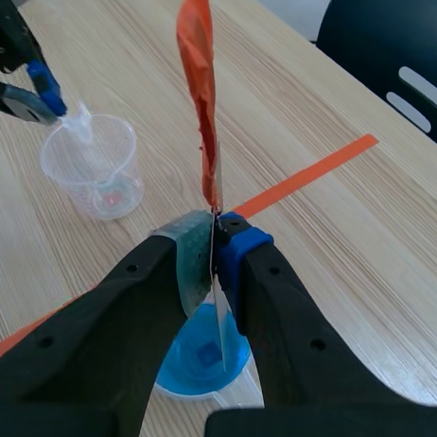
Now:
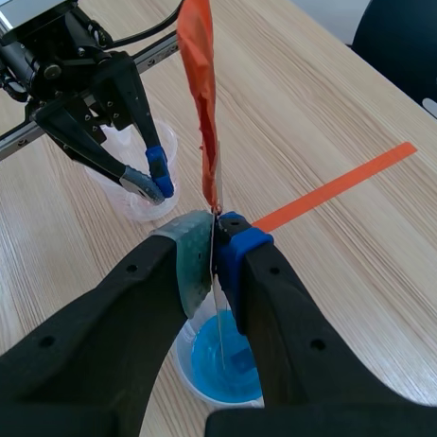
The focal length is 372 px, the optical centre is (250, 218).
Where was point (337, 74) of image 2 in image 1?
[300, 69]
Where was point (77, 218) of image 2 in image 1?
[38, 220]
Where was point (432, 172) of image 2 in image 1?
[393, 163]
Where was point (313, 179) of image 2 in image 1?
[277, 172]
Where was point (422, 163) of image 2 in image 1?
[383, 154]
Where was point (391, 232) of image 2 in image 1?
[353, 222]
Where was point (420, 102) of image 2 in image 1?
[383, 96]
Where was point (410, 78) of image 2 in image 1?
[374, 72]
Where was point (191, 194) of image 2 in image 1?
[155, 191]
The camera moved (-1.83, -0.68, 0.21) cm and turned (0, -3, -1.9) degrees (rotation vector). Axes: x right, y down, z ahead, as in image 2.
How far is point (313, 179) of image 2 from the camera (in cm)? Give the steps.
Match in image 1: (277, 172)
Lens distortion: small
Corrected for the turn = (277, 172) rotated by (0, 3, 1.9) degrees = (298, 173)
Disparity in x = 298 − 313 = -15 px
Pixels from centre = 298 − 250 = 48 px
Depth = (focal length × move right − pixels from centre × move ahead) ÷ disparity = (372 × (-1.83) − 48 × 0.21) ÷ (-15) = (-680.76 − 10.08) ÷ (-15) = -690.84 ÷ (-15) = 46.1 cm
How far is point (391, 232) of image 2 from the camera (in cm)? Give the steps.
Match in image 1: (353, 222)
Lens distortion: small
Corrected for the turn = (353, 222) rotated by (0, 3, 1.9) degrees = (374, 226)
Disparity in x = 374 − 391 = -17 px
Pixels from centre = 374 − 250 = 124 px
Depth = (focal length × move right − pixels from centre × move ahead) ÷ disparity = (372 × (-1.83) − 124 × 0.21) ÷ (-17) = (-680.76 − 26.04) ÷ (-17) = -706.8 ÷ (-17) = 41.6 cm
